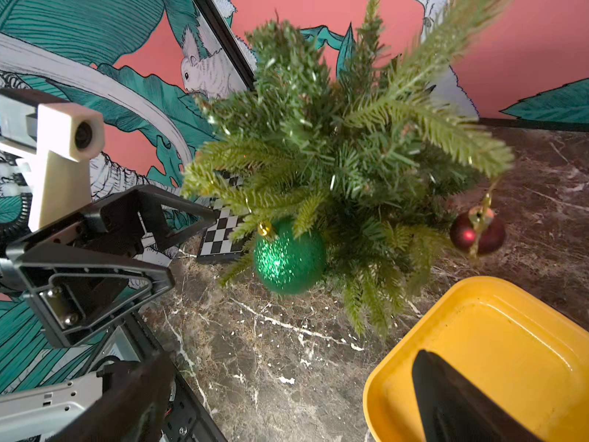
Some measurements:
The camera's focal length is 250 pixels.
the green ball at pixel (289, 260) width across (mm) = 53
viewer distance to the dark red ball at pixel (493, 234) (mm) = 138
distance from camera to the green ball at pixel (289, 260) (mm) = 171
